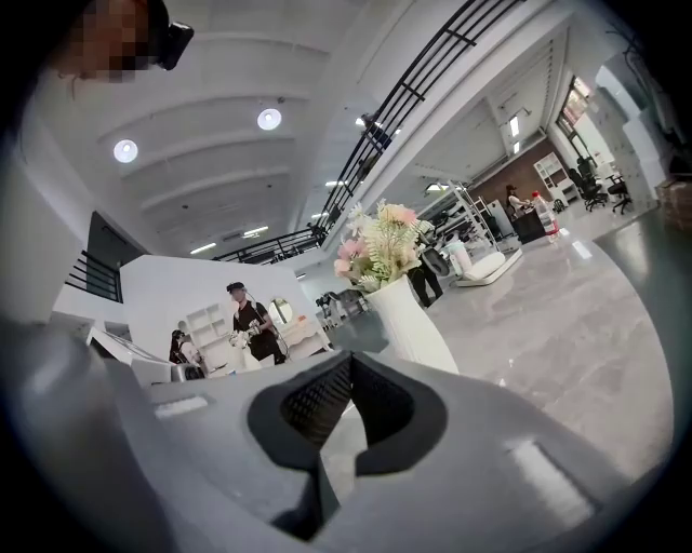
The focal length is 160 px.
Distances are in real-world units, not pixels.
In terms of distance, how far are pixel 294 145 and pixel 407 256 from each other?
689.5 cm

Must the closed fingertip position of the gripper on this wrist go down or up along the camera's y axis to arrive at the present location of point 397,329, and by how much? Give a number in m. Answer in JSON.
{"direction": "down", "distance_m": 0.037}

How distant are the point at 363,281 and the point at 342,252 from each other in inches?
3.10

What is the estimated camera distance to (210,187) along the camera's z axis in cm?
450.7

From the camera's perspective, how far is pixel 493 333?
30.5cm

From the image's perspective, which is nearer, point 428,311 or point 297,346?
point 428,311

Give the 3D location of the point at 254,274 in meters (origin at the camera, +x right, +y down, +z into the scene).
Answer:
(-2.131, 0.077, 3.369)

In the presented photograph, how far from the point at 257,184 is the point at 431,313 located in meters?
7.40

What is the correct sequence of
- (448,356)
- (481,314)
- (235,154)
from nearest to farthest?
(448,356) < (481,314) < (235,154)

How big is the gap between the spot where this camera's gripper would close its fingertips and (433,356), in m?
0.20

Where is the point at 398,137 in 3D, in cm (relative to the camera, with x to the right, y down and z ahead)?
(83.1, -228.9, 227.9)

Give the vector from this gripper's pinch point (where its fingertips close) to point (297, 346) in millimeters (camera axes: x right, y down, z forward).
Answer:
(-1111, 1562, 3158)

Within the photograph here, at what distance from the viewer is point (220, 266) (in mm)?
3007

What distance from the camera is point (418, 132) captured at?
2039mm

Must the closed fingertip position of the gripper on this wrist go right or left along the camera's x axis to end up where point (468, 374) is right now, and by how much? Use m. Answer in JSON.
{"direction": "right", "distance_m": 0.241}

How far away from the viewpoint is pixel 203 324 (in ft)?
8.16

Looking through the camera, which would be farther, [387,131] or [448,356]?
[387,131]

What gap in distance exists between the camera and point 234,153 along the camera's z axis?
13.248 feet

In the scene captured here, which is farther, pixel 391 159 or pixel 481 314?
pixel 391 159

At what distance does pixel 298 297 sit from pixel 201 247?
7.05 m

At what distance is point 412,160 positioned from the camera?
7.980 feet

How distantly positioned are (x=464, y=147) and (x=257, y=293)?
594.1 cm

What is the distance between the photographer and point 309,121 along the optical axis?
3.94 meters

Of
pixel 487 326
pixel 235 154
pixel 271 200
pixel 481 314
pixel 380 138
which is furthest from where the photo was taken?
pixel 271 200

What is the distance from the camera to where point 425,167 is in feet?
10.41

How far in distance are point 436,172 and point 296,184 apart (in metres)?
5.37

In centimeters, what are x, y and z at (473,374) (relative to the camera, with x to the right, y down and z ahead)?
(23.9, 20.0, 24.2)
